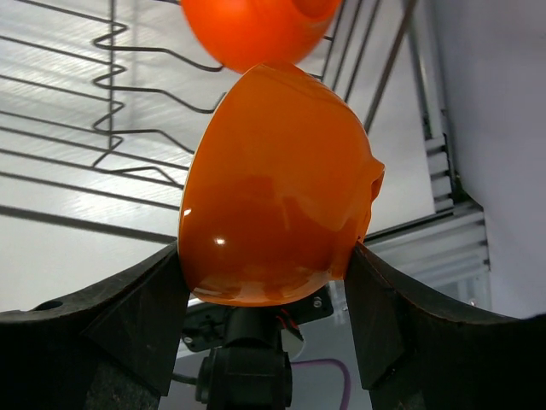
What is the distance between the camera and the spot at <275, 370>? 30.0 centimeters.
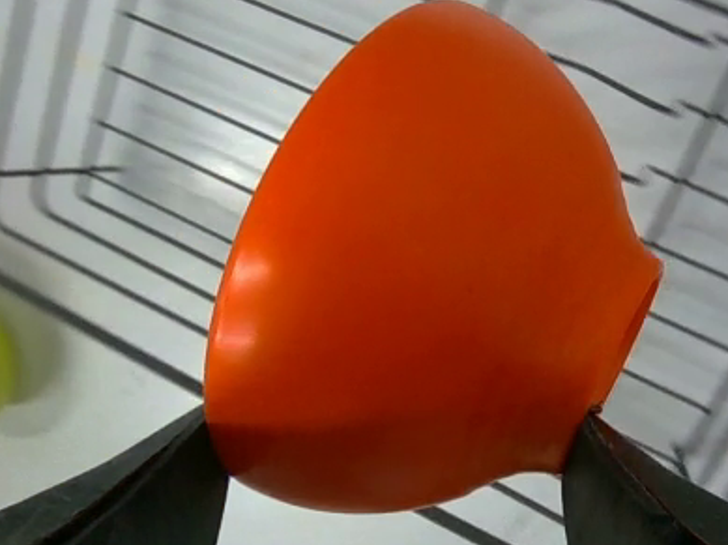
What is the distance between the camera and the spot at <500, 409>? 12.2 centimeters.
